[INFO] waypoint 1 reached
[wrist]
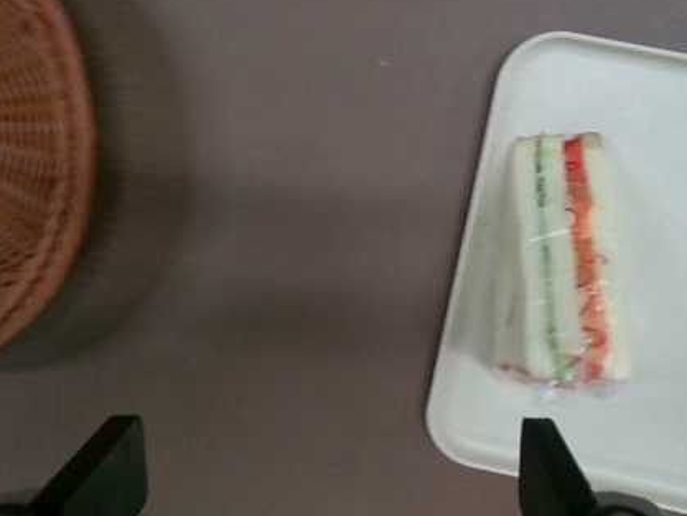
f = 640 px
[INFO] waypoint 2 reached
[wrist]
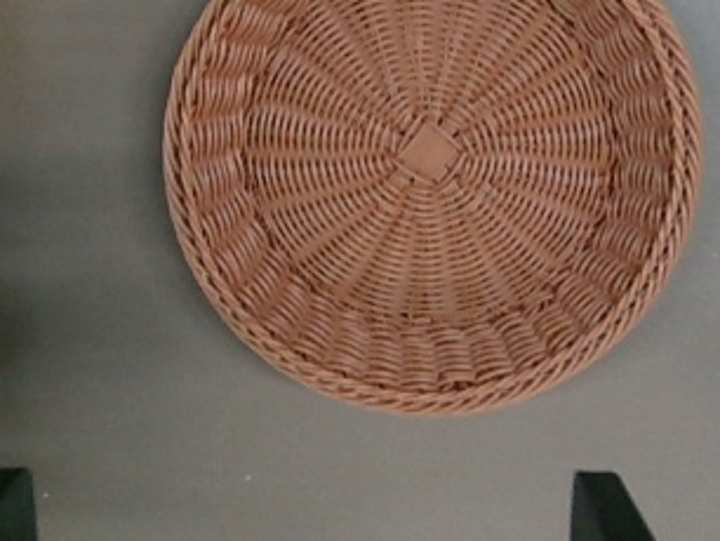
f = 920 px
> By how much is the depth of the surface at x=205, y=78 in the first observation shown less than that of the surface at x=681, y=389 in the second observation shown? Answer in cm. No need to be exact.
19 centimetres.
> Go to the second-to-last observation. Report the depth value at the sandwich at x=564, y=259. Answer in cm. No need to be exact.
Around 31 centimetres.
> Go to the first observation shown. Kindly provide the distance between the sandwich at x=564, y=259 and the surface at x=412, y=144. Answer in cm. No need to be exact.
Around 12 centimetres.
